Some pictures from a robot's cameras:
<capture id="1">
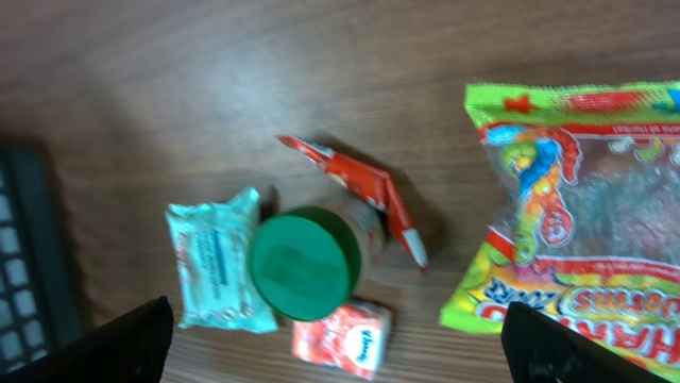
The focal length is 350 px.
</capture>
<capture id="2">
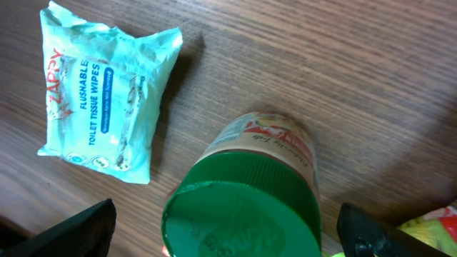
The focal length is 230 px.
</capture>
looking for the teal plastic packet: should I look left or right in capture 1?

Left

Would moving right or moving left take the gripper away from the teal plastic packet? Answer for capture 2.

Right

